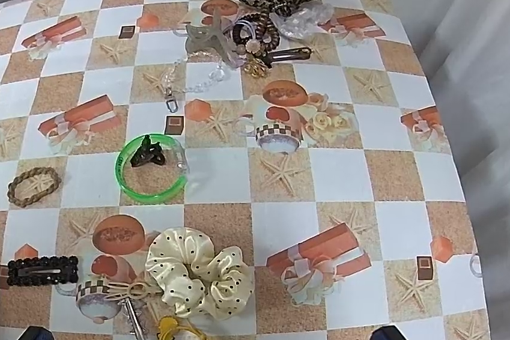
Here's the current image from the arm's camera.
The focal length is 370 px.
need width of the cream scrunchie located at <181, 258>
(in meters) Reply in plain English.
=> To fit around the cream scrunchie located at <181, 258>, the fingers should spread 0.070 meters.
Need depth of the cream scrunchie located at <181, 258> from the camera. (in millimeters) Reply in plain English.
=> The cream scrunchie located at <181, 258> sits 331 millimeters from the camera.
